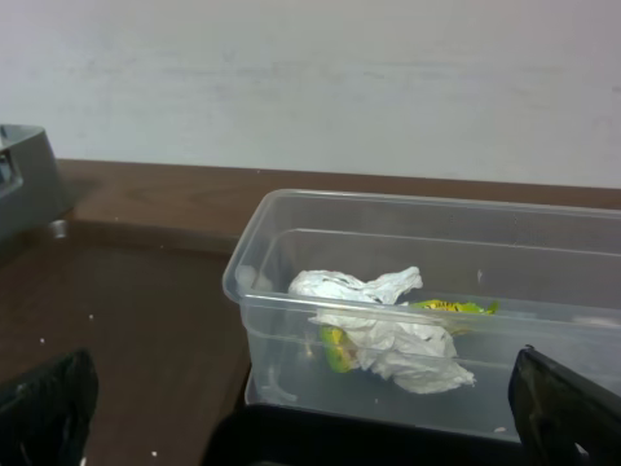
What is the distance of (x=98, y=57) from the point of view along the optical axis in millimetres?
573

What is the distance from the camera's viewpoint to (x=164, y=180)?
0.593 m

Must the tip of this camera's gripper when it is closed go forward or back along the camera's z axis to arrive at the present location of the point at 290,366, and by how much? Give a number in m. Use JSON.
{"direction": "forward", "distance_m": 0.158}

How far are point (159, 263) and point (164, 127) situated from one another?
27.9 cm

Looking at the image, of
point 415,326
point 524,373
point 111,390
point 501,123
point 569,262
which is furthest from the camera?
point 501,123

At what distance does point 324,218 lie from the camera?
329 mm

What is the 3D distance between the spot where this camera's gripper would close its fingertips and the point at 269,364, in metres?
0.168

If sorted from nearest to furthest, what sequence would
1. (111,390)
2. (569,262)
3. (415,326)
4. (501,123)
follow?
(415,326)
(111,390)
(569,262)
(501,123)

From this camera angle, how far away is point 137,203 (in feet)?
1.752

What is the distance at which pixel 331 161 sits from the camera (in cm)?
60.6

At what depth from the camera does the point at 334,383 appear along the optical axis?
0.840 ft

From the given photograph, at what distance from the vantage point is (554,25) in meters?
0.485

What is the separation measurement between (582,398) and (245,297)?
17.1cm

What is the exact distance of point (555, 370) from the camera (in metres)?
0.083

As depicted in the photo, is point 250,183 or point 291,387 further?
point 250,183

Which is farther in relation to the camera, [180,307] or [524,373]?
[180,307]

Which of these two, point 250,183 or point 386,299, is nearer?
point 386,299

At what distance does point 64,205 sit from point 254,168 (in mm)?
259

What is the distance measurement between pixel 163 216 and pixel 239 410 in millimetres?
332

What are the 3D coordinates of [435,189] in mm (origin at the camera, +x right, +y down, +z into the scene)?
(167, -58, 568)

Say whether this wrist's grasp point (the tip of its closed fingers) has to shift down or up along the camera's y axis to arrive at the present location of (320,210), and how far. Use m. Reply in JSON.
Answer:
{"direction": "up", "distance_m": 0.052}

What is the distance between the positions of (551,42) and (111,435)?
1.921 ft

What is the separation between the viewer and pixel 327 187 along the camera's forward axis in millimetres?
576

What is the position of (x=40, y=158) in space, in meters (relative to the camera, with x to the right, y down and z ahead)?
(-0.310, -0.085, 0.469)

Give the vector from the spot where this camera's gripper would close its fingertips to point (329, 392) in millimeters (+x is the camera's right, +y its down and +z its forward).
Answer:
(15, 65, 166)

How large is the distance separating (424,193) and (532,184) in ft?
0.512

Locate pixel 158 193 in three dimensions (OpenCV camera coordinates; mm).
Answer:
(-206, -53, 560)
